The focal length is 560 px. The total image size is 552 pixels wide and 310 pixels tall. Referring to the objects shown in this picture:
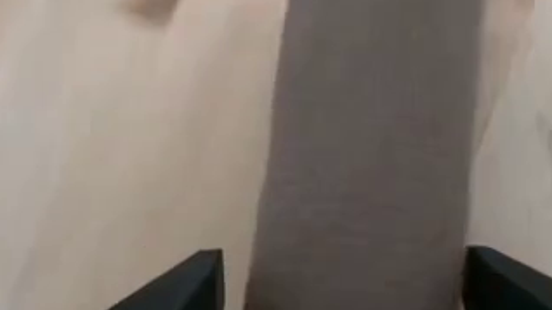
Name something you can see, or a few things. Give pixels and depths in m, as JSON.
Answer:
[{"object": "brown roll", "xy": [363, 189], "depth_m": 0.115}]

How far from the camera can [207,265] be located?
96 millimetres

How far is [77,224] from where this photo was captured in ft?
0.531

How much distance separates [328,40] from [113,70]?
0.250 ft

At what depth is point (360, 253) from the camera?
112 mm

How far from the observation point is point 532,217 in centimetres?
12.7

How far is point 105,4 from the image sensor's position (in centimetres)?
17.9

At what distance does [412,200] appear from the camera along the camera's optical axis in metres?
0.115

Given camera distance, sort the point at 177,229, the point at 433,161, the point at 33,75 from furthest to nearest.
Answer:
the point at 33,75
the point at 177,229
the point at 433,161

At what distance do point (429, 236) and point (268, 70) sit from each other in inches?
2.65

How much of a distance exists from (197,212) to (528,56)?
92mm

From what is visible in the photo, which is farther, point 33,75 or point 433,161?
point 33,75

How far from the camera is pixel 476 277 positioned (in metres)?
0.099

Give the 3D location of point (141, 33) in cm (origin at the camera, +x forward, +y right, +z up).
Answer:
(17.2, -4.0, 3.6)

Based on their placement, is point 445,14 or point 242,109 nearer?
point 445,14

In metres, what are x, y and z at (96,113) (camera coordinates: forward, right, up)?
(0.170, -0.053, 0.012)

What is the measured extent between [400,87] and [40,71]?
0.117 meters

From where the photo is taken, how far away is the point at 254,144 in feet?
0.499
